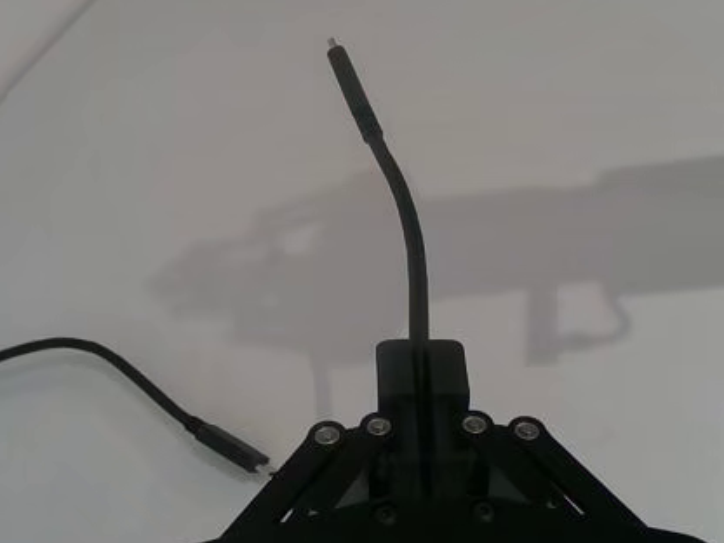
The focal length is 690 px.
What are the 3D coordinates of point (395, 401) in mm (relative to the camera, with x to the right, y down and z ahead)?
(8, 30, 156)

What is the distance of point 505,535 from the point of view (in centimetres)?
10.8

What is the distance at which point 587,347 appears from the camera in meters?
0.28

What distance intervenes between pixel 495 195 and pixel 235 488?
0.18 meters

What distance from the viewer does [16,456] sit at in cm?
29.0

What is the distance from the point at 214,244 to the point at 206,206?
2.9 centimetres

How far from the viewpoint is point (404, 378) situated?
16.0cm

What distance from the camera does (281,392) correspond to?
0.28 m

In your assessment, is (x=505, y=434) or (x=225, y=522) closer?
(x=505, y=434)

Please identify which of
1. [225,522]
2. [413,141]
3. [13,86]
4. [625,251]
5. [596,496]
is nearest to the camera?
[596,496]

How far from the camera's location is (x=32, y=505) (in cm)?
27.5

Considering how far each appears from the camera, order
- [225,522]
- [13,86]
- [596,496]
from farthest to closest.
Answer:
[13,86], [225,522], [596,496]

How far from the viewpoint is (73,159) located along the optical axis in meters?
0.40

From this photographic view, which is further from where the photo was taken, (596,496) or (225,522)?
(225,522)

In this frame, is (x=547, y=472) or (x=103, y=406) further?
(x=103, y=406)

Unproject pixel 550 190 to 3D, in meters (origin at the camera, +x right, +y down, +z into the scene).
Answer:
(0.093, -0.040, 0.333)

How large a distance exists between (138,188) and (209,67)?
0.379 ft

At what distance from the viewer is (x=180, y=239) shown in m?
0.34

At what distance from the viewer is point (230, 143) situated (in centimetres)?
38.8

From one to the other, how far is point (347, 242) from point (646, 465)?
0.16 metres

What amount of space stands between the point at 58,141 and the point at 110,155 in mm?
44

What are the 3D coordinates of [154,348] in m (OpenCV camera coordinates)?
(-0.090, 0.034, 0.301)

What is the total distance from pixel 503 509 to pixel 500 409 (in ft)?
0.50
